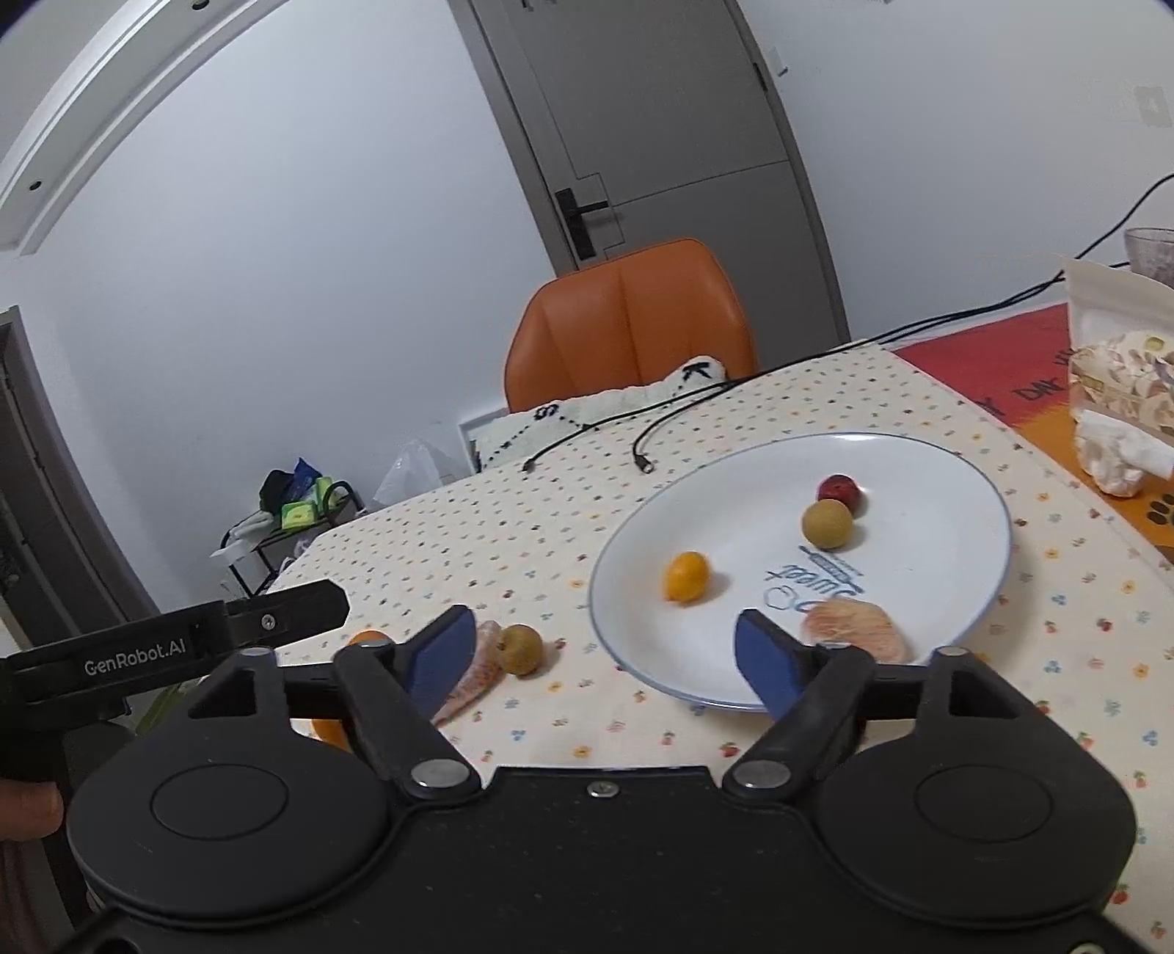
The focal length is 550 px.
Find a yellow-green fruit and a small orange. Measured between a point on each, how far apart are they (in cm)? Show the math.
Yellow-green fruit: pixel (825, 521), depth ≈ 26.7 cm
Small orange: pixel (687, 577), depth ≈ 27.8 cm
Gap across the image ≈ 7.7 cm
Depth gap = 27.8 - 26.7 = 1.1 cm
Distance = √(gap across the image² + depth gap²) = √(7.7² + 1.1²) = 7.8 cm
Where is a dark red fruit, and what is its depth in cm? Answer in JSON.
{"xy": [841, 488], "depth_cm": 28.5}
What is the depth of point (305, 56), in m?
1.258
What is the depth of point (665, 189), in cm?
152.8
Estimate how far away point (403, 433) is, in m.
1.858
